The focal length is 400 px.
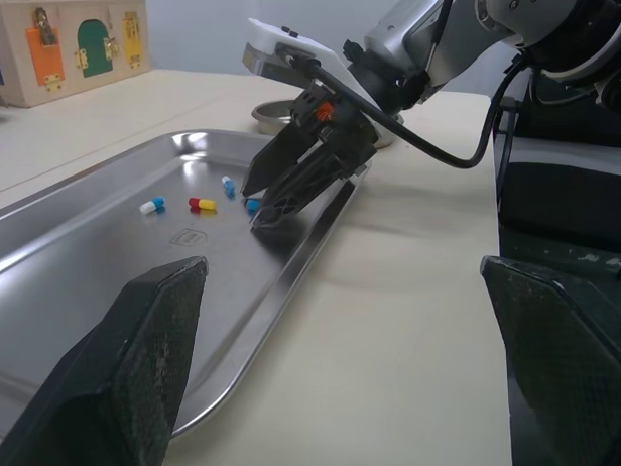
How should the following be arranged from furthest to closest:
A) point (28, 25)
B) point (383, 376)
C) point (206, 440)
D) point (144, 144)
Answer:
point (28, 25)
point (144, 144)
point (383, 376)
point (206, 440)

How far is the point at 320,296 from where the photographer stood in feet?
0.71

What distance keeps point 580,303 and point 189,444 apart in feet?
0.43

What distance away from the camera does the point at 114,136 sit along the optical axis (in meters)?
0.45

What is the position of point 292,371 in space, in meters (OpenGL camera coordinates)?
(-0.008, -0.060, -0.172)

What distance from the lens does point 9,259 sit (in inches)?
9.66

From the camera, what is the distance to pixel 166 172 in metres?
0.36

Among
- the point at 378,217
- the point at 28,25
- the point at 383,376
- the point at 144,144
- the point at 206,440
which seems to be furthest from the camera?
the point at 28,25

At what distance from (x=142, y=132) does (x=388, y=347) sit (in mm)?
395

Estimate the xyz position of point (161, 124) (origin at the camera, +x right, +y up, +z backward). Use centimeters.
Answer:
(-18.2, 13.3, -48.5)

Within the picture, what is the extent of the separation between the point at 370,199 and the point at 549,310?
0.24 m

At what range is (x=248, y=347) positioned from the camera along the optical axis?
0.535 ft

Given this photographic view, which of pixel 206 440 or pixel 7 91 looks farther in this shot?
pixel 7 91

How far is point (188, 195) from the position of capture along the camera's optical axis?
32.3cm

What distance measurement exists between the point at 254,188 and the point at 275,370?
15.7 centimetres

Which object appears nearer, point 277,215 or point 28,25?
point 277,215

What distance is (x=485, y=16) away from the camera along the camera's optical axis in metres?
0.24

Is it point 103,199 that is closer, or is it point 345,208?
point 345,208

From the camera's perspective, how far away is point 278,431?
14.8cm

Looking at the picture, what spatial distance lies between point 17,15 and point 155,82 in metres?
0.21

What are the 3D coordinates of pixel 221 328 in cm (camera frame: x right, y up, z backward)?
(-4.3, -4.6, -19.2)

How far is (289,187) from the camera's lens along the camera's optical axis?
10.32 inches

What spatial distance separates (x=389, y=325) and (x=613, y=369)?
141 mm
